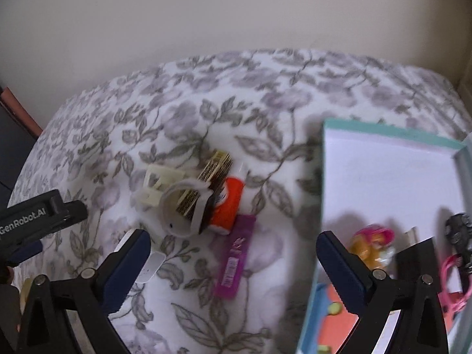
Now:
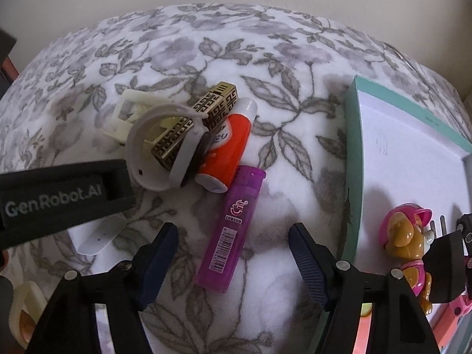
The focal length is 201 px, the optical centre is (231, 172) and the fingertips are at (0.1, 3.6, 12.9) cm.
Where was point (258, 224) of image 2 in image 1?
[254, 253]
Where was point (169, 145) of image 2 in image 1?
[188, 205]
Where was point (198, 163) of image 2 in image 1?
[208, 217]
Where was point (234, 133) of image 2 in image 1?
[230, 192]
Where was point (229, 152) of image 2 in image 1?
[228, 207]
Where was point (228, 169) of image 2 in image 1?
[228, 219]
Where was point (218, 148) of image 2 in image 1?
[220, 205]
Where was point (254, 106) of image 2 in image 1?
[244, 167]
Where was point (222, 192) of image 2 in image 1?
[226, 234]
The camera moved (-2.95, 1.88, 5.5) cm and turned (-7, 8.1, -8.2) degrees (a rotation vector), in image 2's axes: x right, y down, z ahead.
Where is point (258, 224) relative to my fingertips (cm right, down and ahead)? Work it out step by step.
Same point in image 1: (254, 253)
Lens distortion: small
Without the rotation = (254, 253) rotated by (7, -8.1, 8.2) degrees = (216, 226)
Disparity in x = 216 − 258 = -42 px
Pixels from centre = 216 − 231 = -15 px
Depth = (focal length × move right − pixels from centre × move ahead) / disparity = (201 × (-2.95) − (-15) × 5.5) / (-42) = (-592.95 − (-82.5)) / (-42) = -510.45 / (-42) = 12.2 cm
Right of the camera = (x − centre x) × depth / focal length = (258 − 231) × 12.2 / 201 = 1.6 cm
Down from the camera = (y − centre y) × depth / focal length = (224 − 172) × 12.2 / 201 = 3.2 cm
Offset = (right, down, depth) − fingertips = (1.6, 3.2, 12.2) − (0.1, 3.6, 12.9) = (1.5, -0.4, -0.7) cm
Would closing now pinch that exact spot? yes
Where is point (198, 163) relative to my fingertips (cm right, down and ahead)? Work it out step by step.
Same point in image 1: (208, 217)
Lens distortion: small
Without the rotation = (208, 217) rotated by (7, -8.1, 8.2) degrees = (175, 187)
Disparity in y = 187 − 163 = 24 px
Pixels from centre = 187 − 172 = 15 px
Depth = (focal length × move down − pixels from centre × move ahead) / disparity = (201 × 1.88 − 15 × 5.5) / 24 = (377.88 − 82.5) / 24 = 295.38 / 24 = 12.3 cm
Right of the camera = (x − centre x) × depth / focal length = (198 − 231) × 12.3 / 201 = -2.0 cm
Down from the camera = (y − centre y) × depth / focal length = (163 − 172) × 12.3 / 201 = -0.6 cm
Offset = (right, down, depth) − fingertips = (-2.0, -0.6, 12.3) − (0.1, 3.6, 12.9) = (-2.1, -4.2, -0.6) cm
Would closing now pinch that exact spot? no
